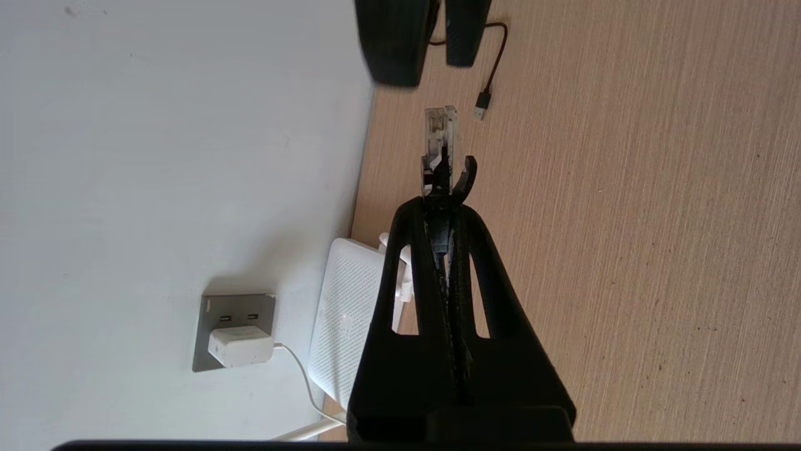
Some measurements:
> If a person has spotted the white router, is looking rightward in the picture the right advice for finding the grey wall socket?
no
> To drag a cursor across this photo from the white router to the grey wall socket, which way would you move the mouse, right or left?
left
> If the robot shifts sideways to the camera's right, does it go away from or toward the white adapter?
away from
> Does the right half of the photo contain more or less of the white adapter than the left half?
less
